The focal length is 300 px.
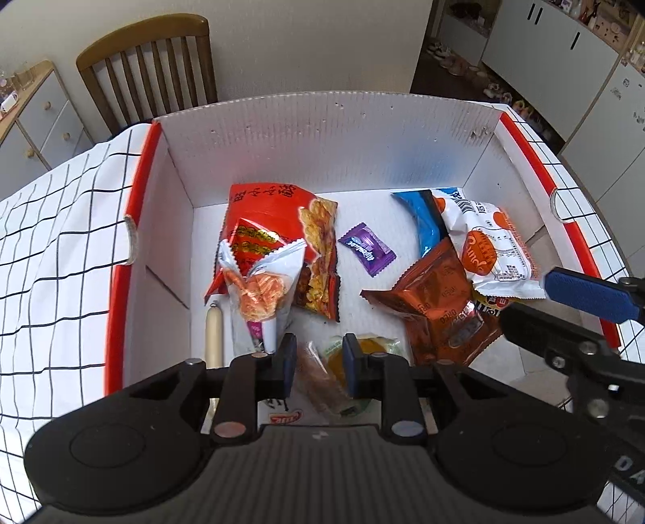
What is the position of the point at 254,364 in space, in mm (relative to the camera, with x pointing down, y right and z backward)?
(32, -21, -94)

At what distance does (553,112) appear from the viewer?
1.331m

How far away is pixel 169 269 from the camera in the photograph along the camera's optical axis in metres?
0.184

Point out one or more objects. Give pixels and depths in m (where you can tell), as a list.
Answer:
- small white snack bag (258,282): 0.162 m
- red chip bag (278,226): 0.195 m
- purple candy (367,249): 0.245 m
- clear orange snack packet (317,377)

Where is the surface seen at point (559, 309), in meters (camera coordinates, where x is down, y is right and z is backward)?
(0.029, 0.174, -0.165)

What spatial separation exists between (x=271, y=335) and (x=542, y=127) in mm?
2363

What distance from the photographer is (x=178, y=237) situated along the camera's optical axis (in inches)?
8.26

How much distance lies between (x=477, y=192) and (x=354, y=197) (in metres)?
0.123

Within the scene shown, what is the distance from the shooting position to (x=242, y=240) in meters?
0.188

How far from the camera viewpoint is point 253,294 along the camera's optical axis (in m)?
0.154

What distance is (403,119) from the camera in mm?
206

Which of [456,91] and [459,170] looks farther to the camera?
[456,91]

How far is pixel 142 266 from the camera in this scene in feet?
0.465

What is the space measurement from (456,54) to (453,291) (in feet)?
8.999

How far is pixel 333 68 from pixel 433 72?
4.726ft

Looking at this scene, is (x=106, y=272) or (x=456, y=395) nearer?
(x=456, y=395)

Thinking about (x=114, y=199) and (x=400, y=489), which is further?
(x=114, y=199)

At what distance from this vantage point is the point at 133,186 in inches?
5.59
